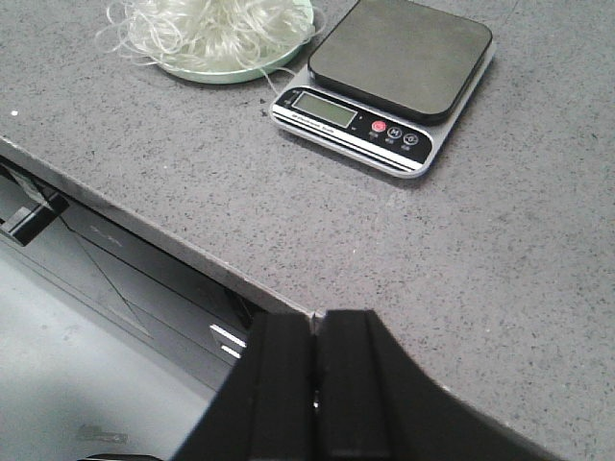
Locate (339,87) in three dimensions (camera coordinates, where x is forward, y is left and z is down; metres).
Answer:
(0.417, -0.031, -0.116)

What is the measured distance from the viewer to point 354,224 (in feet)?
1.218

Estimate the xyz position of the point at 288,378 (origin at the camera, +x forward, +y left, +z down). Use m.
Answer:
(0.083, 0.003, 0.028)

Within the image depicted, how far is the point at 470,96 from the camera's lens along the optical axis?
1.482ft

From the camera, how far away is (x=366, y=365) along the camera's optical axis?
3.45 inches

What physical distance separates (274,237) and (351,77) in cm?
16.1

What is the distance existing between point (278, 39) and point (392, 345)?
410 mm

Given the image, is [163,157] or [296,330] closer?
[296,330]

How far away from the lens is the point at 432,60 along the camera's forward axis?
42.5 cm

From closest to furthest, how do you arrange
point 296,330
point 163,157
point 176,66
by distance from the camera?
point 296,330
point 163,157
point 176,66

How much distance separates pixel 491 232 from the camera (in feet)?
1.202

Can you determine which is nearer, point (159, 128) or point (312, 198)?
point (312, 198)

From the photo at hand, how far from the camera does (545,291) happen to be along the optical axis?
33.9 cm

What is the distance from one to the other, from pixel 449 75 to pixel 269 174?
17.9 centimetres

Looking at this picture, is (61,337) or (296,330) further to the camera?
(61,337)

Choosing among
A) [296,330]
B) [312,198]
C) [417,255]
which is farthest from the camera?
[312,198]

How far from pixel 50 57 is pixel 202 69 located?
17.1cm

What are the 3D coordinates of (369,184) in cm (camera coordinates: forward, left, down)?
(39.3, -5.4, -2.9)

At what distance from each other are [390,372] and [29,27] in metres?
0.582

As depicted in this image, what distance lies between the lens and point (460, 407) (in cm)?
7.4

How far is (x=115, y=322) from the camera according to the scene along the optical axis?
1173 mm

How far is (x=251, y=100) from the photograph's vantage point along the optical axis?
17.74 inches

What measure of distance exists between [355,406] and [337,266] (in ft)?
0.897
